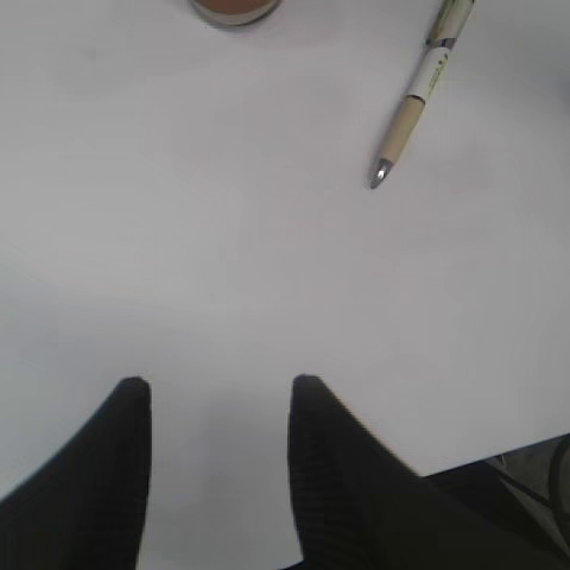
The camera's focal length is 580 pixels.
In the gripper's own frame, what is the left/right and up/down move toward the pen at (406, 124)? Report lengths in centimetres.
Go 10 cm right and 3 cm up.
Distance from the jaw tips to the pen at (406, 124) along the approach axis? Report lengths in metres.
0.23 m.
